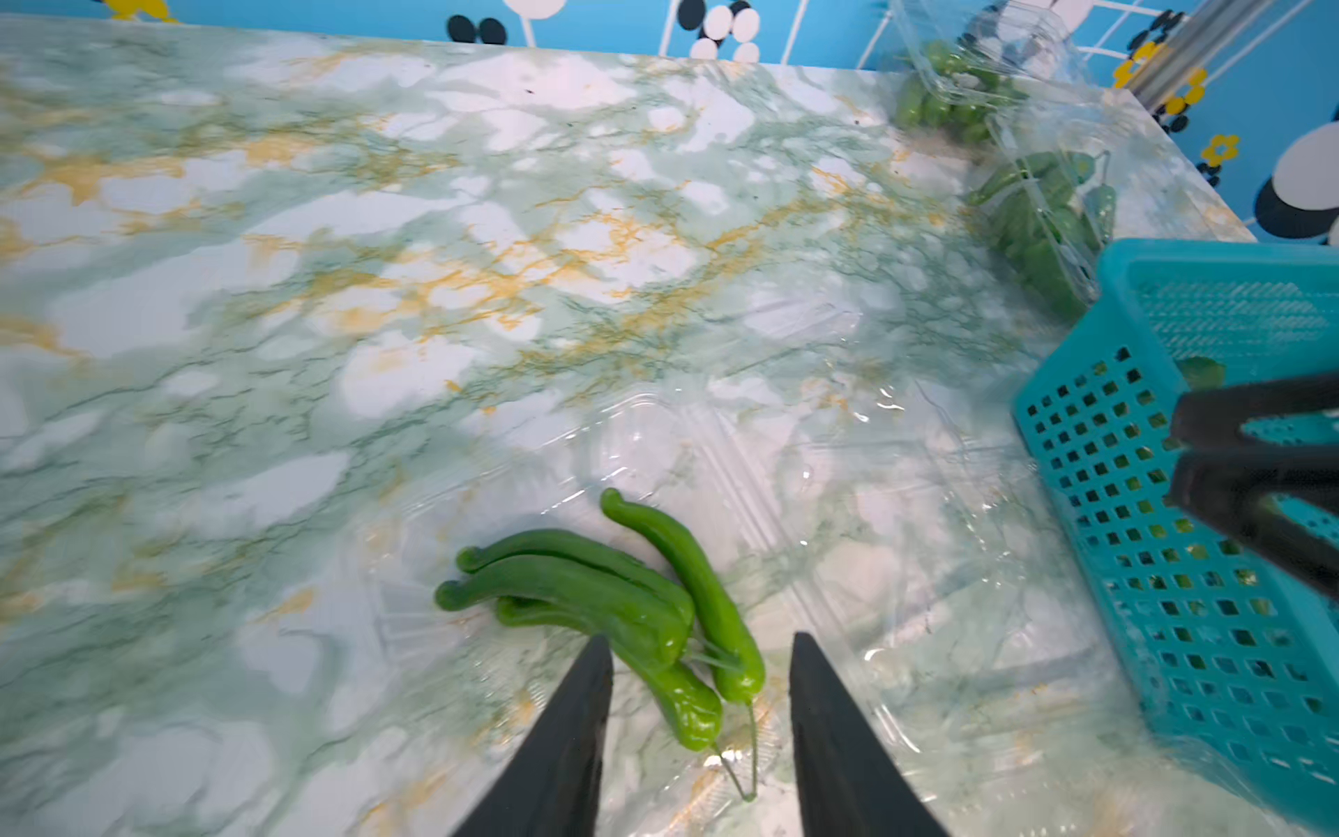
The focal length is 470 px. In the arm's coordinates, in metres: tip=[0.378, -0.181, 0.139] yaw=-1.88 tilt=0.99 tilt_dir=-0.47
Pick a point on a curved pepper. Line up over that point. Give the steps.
Curved pepper: pixel (741, 681)
Spot straight below the gripper: (632, 662)
Gap right in the picture ≈ 0.047 m
Gap up in the picture ≈ -0.006 m
Picture right, in the arm's axes = (cos(yaw), sin(yaw)) = (cos(-1.88), sin(-1.88)) = (-0.304, -0.953)
Picture up, in the arm's axes = (-sin(yaw), cos(yaw)) = (0.953, -0.304)
Move = gap right × picture right + gap up × picture up = 0.047 × (-0.304, -0.953) + (-0.006) × (0.953, -0.304) = (-0.020, -0.043) m
Target = tip + move = (0.378, -0.181) + (-0.020, -0.043) = (0.358, -0.224) m
Length of the move = √((-0.020)² + (-0.043)²) = 0.047 m
Lined up to begin with (within 0.02 m)? 0.047 ≥ 0.02, so no
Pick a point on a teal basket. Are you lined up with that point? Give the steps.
Teal basket: pixel (1224, 637)
Spot straight below the gripper: (632, 662)
Gap right in the picture ≈ 0.253 m
Gap up in the picture ≈ 0.009 m
Picture right, in the arm's axes = (cos(yaw), sin(yaw)) = (cos(-1.88), sin(-1.88)) = (-0.304, -0.953)
Picture up, in the arm's axes = (-sin(yaw), cos(yaw)) = (0.953, -0.304)
Move = gap right × picture right + gap up × picture up = 0.253 × (-0.304, -0.953) + 0.009 × (0.953, -0.304) = (-0.068, -0.244) m
Target = tip + move = (0.378, -0.181) + (-0.068, -0.244) = (0.310, -0.425) m
Length of the move = √((-0.068)² + (-0.244)²) = 0.253 m
Lined up (within 0.02 m)? 0.253 ≥ 0.02, so no
